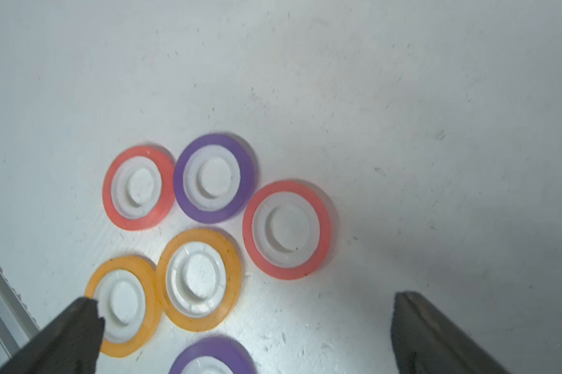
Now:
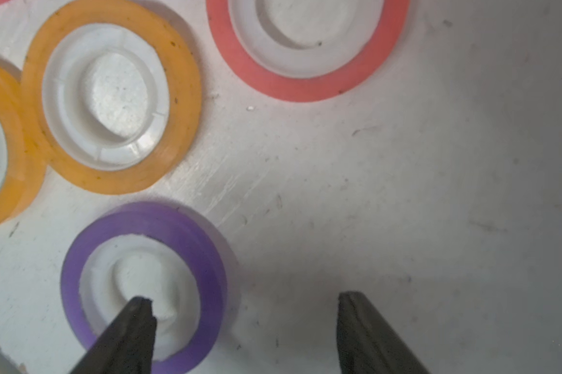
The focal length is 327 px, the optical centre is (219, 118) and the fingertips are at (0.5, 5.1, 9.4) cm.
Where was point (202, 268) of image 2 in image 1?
out of view
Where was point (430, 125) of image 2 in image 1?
[356, 291]
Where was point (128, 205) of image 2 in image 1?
[203, 339]
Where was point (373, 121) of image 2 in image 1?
[328, 289]
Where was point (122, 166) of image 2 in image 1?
[201, 315]
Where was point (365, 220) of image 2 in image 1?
[331, 348]
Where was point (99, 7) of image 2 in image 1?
[195, 234]
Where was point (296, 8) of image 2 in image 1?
[284, 232]
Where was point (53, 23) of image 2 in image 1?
[173, 241]
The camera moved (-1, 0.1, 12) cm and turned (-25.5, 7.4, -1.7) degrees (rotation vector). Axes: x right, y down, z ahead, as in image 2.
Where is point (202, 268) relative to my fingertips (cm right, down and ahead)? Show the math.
In image 1: out of view, so can't triangulate
Estimated depth ≈ 9.7 cm
Right of the camera ≈ -0.5 cm
Down from the camera ≈ 4.2 cm
Offset = (right, down, depth) - fingertips = (-0.5, 4.2, 9.7) - (0.5, 5.1, 9.4) = (-1.0, -0.9, 0.3) cm
Between the fingers? maybe
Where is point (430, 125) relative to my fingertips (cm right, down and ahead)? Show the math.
In image 1: (356, 291)
Lens distortion: small
Corrected for the turn = (356, 291) rotated by (25.5, -7.4, 1.7) degrees = (293, 131)
Parallax in x = 293 - 430 = -137 px
Pixels from centre = 293 - 219 = 74 px
Depth = (focal length * move right - pixels from centre * move ahead) / parallax = (327 * (-1) - 74 * 12) / (-137) = (-327 - 888) / (-137) = -1215 / (-137) = 8.9 cm
Right of the camera = (x - centre x) * depth / focal length = (430 - 219) * 8.9 / 327 = 5.7 cm
Down from the camera = (y - centre y) * depth / focal length = (125 - 118) * 8.9 / 327 = 0.2 cm
Offset = (right, down, depth) - fingertips = (5.7, 0.2, 8.9) - (0.5, 5.1, 9.4) = (5.2, -4.9, -0.5) cm
Between the fingers? no
